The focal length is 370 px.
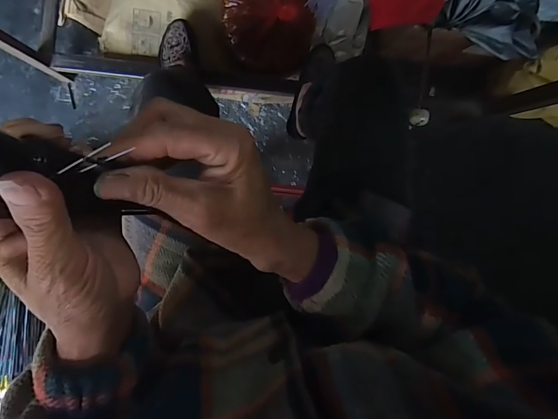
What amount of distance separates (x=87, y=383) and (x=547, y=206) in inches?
55.03

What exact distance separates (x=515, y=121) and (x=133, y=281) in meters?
1.153

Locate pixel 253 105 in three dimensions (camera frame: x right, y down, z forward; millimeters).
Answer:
(-74, -295, 1017)

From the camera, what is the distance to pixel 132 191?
7.05 inches

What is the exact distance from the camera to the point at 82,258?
17.4 cm

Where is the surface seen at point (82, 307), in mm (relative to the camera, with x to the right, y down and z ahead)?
(-98, 48, 184)

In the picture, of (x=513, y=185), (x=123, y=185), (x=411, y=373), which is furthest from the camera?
(x=513, y=185)

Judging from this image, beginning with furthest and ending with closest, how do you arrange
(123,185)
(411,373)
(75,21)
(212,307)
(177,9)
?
1. (75,21)
2. (177,9)
3. (212,307)
4. (411,373)
5. (123,185)

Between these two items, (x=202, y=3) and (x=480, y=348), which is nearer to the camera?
(x=480, y=348)

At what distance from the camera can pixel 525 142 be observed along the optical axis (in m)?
1.079

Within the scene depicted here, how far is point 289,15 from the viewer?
885 mm

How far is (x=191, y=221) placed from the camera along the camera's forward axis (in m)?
0.192

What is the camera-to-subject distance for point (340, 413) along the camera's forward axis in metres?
0.208

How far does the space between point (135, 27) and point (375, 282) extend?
888 millimetres

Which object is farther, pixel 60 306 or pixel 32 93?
pixel 32 93

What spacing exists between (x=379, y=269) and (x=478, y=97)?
985 mm

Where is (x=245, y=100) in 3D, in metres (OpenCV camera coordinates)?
(-0.096, -0.307, 1.006)

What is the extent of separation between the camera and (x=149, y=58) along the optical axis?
2.939 ft

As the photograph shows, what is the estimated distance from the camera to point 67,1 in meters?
0.934

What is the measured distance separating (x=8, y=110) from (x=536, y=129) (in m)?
1.441

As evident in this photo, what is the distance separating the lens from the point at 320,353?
0.257 m

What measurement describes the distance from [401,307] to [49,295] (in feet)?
0.699

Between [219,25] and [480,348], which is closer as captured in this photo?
[480,348]
